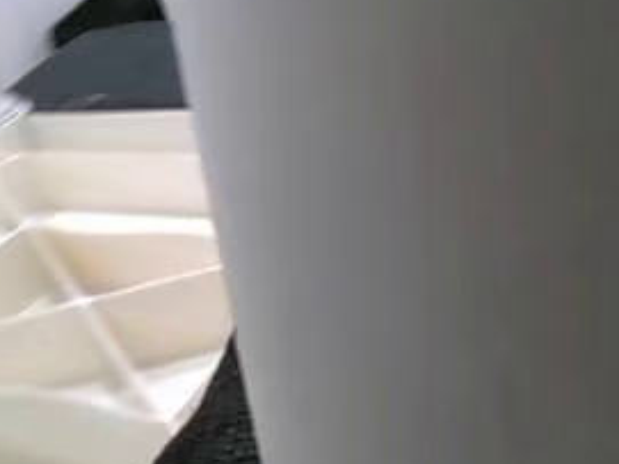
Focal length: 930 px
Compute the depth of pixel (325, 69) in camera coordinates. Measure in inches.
1.8 inches or so.
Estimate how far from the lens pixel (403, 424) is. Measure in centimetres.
It's about 5.3 centimetres away.
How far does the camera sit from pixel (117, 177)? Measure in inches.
It's about 16.4 inches away.
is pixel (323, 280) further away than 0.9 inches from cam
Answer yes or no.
yes
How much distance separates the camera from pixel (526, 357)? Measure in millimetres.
Its depth is about 47 millimetres.
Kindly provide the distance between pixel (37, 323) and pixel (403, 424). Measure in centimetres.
27.9 centimetres
